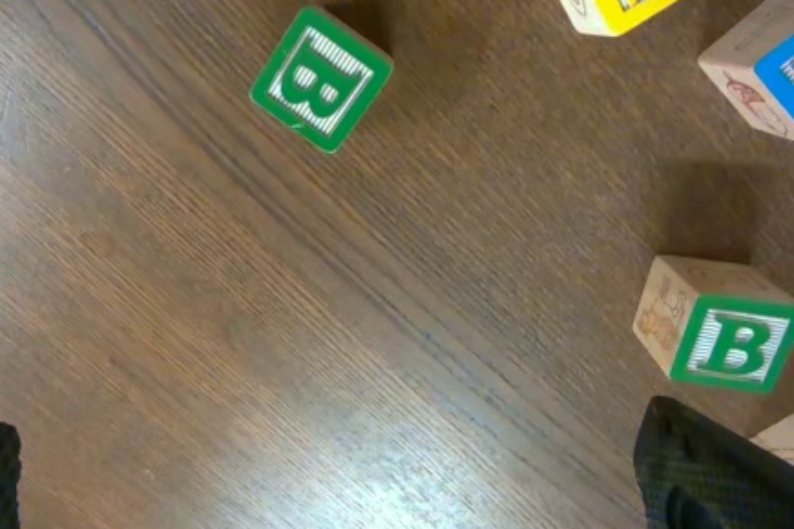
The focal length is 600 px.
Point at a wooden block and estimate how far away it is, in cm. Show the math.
Location: (327, 72)
Edge pixels: (289, 125), (353, 31)
Size in the image = sqrt((353 - 289)**2 + (125 - 31)**2) = 114 px
Physical size ~ 3.1 cm
Distance from the camera = focal length * physical size / size in the image = 600 * 3.1 / 114 = 16.3 cm
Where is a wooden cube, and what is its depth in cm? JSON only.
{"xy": [720, 320], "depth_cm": 17.2}
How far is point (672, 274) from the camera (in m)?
0.18
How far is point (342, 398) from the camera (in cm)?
23.5
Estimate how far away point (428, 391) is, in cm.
22.9
